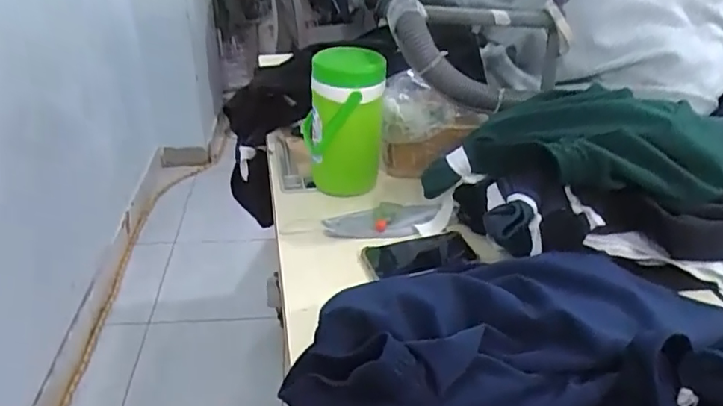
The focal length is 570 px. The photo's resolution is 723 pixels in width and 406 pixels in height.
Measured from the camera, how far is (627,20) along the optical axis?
1.125 metres

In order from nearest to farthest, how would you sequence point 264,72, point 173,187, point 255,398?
1. point 264,72
2. point 255,398
3. point 173,187

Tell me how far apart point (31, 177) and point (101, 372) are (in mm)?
563

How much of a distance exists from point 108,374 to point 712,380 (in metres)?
1.528

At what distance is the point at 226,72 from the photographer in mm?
2747

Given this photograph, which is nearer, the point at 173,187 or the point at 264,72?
the point at 264,72

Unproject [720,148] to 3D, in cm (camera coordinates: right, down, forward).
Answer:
(48.7, -7.4, 77.8)

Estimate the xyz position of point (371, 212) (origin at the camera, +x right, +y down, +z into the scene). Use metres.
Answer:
(0.015, 0.014, 0.848)

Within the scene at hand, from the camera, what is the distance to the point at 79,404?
4.992ft

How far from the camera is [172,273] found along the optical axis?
1.864m

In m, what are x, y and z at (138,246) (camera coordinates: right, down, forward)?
(-0.767, 0.150, 1.970)

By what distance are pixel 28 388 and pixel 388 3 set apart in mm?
1192

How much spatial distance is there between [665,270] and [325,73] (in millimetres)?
527

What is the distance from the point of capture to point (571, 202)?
71.5 cm

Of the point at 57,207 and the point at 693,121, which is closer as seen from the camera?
the point at 693,121

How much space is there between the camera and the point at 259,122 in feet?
3.765

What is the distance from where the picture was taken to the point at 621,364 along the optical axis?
0.530 meters

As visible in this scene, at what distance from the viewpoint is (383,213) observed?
2.794 ft

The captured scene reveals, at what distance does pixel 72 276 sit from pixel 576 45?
1322 mm

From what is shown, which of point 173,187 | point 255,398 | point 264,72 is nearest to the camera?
point 264,72

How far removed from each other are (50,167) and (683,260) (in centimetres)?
148.1

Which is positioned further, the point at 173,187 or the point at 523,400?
the point at 173,187

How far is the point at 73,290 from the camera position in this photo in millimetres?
1456
